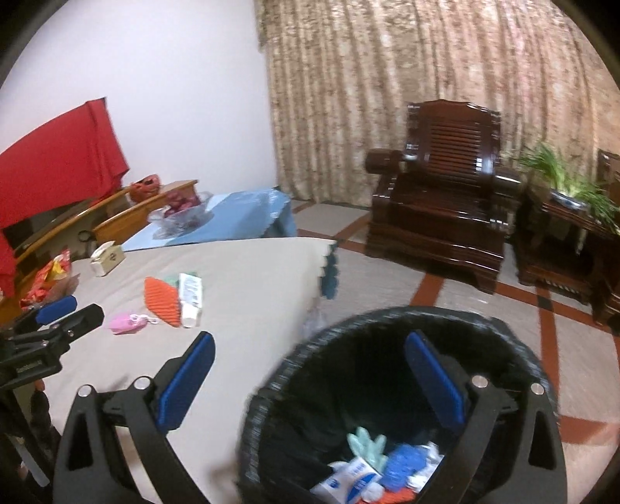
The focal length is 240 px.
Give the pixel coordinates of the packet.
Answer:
(191, 293)

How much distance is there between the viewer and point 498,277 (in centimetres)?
107.4

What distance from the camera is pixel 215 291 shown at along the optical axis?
1.439ft

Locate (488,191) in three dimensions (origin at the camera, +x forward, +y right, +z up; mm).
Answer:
(1187, 1168, 481)

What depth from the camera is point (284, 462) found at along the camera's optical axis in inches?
7.34

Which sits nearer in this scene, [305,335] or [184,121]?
[305,335]

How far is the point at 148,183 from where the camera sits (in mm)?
1281

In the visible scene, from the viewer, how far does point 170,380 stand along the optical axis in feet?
0.224

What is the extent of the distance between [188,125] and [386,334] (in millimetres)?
2192

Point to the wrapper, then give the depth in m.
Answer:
(124, 322), 0.336 m

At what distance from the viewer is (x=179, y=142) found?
161.7 centimetres

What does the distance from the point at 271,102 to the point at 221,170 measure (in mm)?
1041

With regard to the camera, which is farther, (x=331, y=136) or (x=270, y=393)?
(x=331, y=136)

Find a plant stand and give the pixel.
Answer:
(566, 217)

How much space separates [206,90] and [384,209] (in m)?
1.933

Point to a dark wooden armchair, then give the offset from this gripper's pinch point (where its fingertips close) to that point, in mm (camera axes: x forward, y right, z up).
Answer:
(446, 194), offset (1192, 881, 493)

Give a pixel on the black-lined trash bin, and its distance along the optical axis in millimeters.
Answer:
(388,330), 285 millimeters

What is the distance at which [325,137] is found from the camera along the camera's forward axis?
2102mm

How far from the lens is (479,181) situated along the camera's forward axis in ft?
4.035

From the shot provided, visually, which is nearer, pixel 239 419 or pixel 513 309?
pixel 239 419

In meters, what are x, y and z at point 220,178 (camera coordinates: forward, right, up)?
(2.070, -0.862, 0.830)

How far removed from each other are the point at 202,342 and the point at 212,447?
19.2 centimetres
